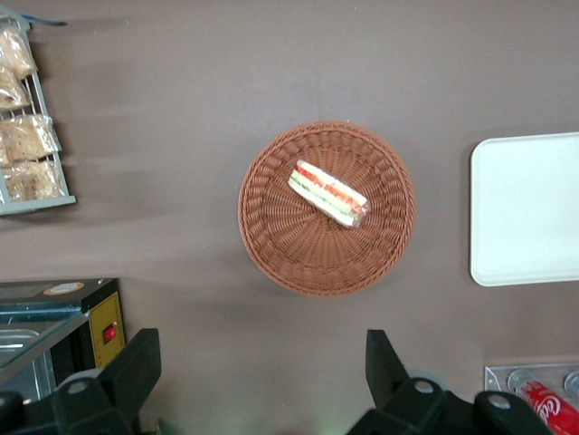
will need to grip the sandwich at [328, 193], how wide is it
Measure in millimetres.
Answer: 52 millimetres wide.
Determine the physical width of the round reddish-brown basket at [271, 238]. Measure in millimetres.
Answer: It's about 291 millimetres across.
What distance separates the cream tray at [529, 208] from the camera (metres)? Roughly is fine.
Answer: Maybe 0.63 metres.
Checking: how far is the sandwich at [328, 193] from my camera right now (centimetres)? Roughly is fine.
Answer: The sandwich at [328, 193] sits about 53 centimetres away.
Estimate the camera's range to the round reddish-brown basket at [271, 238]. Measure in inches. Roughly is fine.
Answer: Depth: 25 inches.
